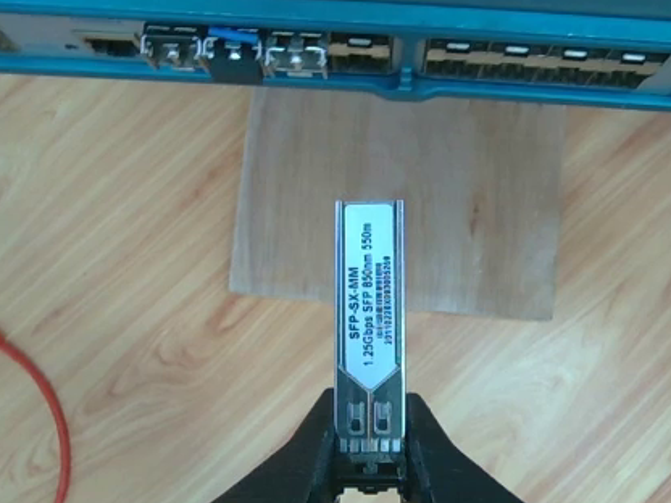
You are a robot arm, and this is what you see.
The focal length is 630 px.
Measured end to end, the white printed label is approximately 3.5 centimeters.
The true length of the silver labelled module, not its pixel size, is 4.7 centimeters.
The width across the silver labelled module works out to 1.2 centimeters.
